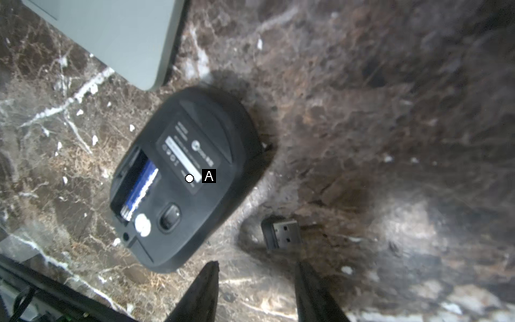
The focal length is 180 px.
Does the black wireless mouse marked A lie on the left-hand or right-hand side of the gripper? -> left
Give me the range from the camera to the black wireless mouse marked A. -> 80 mm
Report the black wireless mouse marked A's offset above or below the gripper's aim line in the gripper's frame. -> 47 mm up
